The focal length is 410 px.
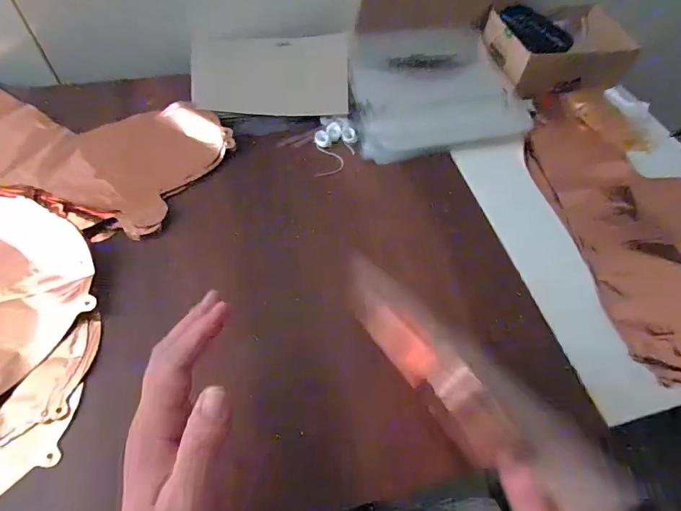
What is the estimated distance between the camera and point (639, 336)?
1.727ft

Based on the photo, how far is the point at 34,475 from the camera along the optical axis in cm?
30.7

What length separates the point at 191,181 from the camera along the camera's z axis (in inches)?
18.64

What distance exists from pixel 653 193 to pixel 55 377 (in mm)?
709

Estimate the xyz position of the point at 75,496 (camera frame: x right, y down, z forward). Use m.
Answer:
(-0.210, 0.192, 0.323)

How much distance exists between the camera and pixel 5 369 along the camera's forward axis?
0.339 m

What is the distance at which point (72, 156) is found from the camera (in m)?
0.482

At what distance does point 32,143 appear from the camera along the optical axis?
486 millimetres

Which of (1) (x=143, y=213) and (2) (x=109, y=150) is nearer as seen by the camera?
(1) (x=143, y=213)

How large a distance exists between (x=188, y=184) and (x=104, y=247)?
0.384ft

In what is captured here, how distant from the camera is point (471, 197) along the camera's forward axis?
0.492 metres

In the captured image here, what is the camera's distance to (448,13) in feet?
2.043

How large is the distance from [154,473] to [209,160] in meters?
0.365

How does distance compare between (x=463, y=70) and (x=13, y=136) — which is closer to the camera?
(x=13, y=136)

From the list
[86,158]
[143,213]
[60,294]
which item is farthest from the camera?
[86,158]

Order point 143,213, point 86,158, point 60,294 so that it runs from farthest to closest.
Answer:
point 86,158 > point 143,213 > point 60,294

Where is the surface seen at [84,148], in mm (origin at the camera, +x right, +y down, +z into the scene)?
(-310, -130, 492)

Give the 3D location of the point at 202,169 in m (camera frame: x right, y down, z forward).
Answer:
(-0.164, -0.102, 0.483)

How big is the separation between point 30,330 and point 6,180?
0.201 metres

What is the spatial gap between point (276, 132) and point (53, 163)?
0.858ft

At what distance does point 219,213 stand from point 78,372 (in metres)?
0.207

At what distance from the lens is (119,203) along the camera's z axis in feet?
1.448

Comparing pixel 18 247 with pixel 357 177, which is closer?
pixel 18 247
